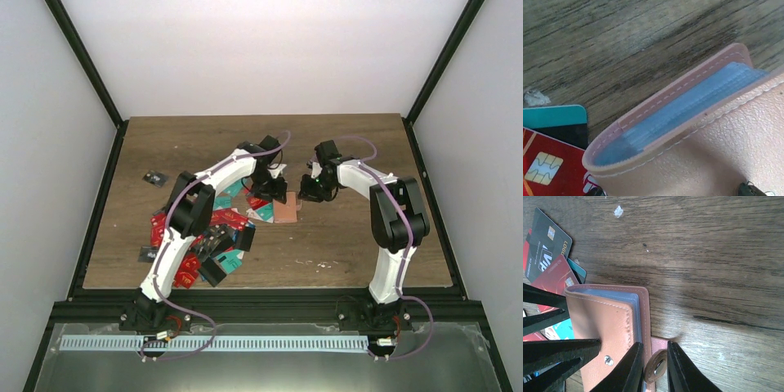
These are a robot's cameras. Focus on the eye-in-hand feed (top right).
Give me the depth of the point at 735,48. Answer in metres. Number only.
Answer: 0.100
Range to the blue sleeves seen at 677,114? Answer in metres. Number only.
Answer: 0.086
Estimate depth: the point at 523,101. Answer in metres. Number only.
Answer: 0.079
Distance from the point at 591,187 to the blue sleeves seen at 677,114? Answer in metres. Number only.
Answer: 0.044
The point at 725,147 is how far from the point at 767,28? Answer in metres. Number only.
Answer: 0.055
From this vantage point, how far off is the point at 720,140? Answer in metres. Number only.
Answer: 0.082
